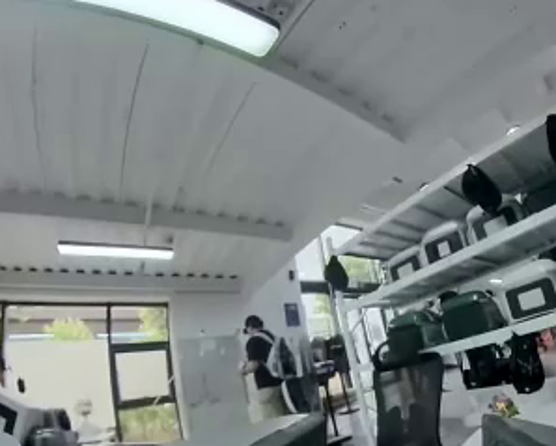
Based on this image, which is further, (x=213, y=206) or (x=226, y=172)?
(x=213, y=206)

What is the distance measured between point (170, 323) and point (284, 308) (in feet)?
6.198

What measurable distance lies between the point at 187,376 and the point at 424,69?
4.538m

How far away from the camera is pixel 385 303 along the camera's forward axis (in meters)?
1.814

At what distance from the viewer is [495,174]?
4.053ft

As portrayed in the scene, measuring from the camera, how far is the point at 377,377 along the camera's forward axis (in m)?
1.347

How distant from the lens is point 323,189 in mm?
3131

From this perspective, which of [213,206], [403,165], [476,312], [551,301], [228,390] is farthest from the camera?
[228,390]

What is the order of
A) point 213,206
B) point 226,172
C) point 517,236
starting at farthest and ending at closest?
point 213,206 → point 226,172 → point 517,236

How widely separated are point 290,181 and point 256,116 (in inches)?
34.71

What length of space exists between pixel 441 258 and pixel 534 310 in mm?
593

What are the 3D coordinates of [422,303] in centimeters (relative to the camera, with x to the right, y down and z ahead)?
(111.1, 62.0, 195.4)

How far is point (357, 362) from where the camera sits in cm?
165.5

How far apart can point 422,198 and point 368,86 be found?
107.8cm

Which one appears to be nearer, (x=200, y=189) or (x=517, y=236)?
(x=517, y=236)

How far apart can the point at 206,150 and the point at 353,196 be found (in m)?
1.467

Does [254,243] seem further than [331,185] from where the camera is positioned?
Yes

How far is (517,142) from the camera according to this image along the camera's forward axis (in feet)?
3.301

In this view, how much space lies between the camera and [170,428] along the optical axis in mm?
3754

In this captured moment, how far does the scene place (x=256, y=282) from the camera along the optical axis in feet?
15.836

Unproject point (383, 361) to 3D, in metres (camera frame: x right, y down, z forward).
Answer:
(0.527, 0.738, 1.318)

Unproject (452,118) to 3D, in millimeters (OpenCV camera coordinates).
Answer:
(1259, -878, 1891)

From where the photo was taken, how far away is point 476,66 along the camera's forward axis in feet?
5.676
